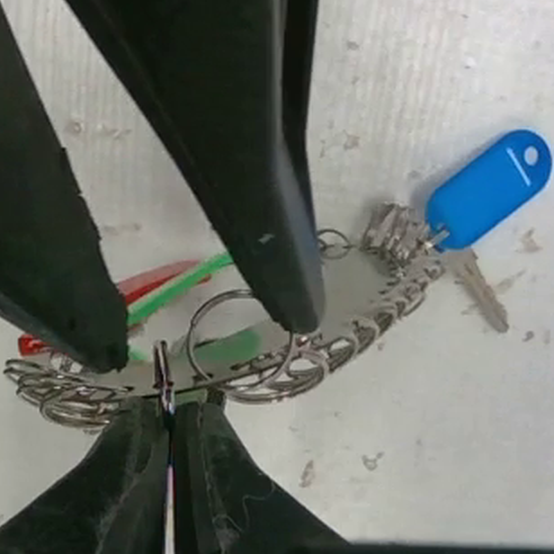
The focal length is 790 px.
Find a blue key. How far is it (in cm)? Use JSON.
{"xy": [506, 173], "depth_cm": 24.8}
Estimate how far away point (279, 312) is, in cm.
11.6
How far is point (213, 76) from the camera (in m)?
0.076
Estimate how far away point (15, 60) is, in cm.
11.9
